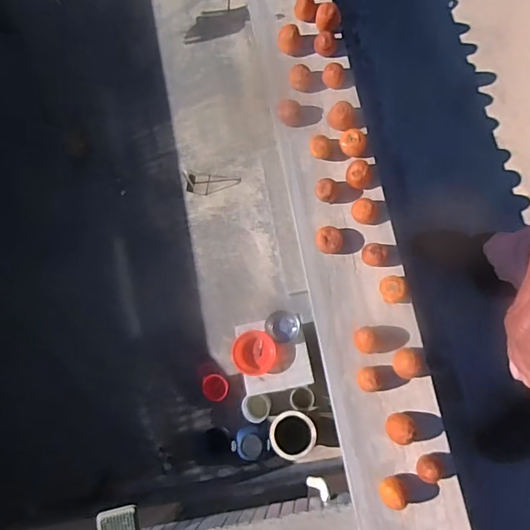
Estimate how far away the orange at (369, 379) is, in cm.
85.6
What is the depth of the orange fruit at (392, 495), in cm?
81.8
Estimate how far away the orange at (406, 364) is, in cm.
85.0
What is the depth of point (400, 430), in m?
0.808
